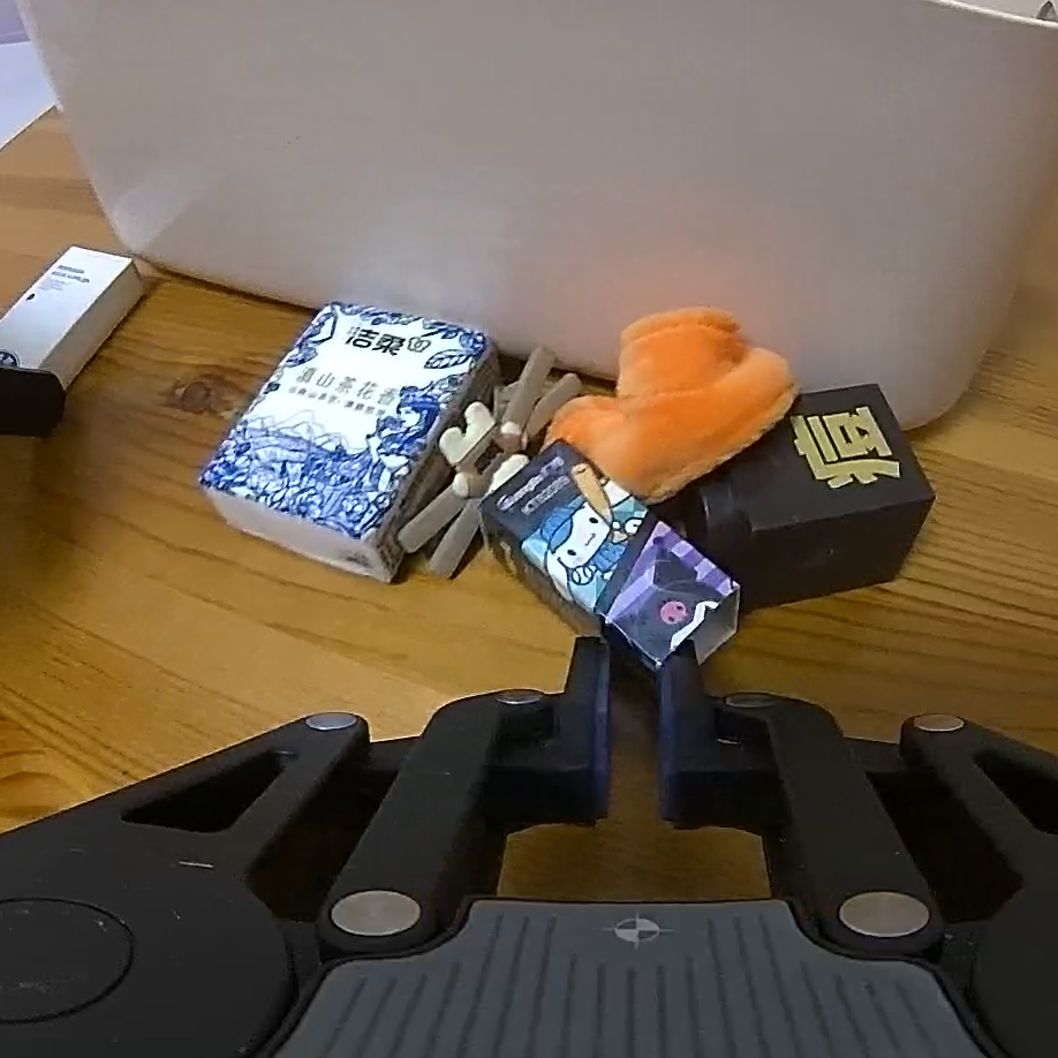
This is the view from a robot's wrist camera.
### The orange cloth at (695,391) sits toward which compass direction, west or east, if this photo was taken with the camera level and looking south?
West

### Which way should the camera pan to bring the black cube box at (823,506) to the centre of the view, right or left?
Right

